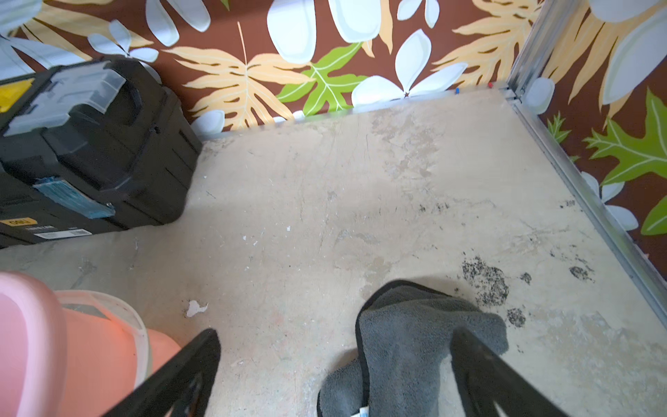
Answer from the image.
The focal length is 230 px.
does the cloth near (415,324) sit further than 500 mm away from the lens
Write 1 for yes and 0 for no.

0

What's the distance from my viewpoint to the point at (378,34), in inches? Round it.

16 in

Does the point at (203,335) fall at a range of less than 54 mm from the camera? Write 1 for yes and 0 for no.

0

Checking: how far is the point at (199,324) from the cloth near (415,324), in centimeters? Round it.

28 cm

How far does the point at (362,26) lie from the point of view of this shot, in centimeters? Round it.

39 cm

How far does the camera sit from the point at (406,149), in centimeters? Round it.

41 cm

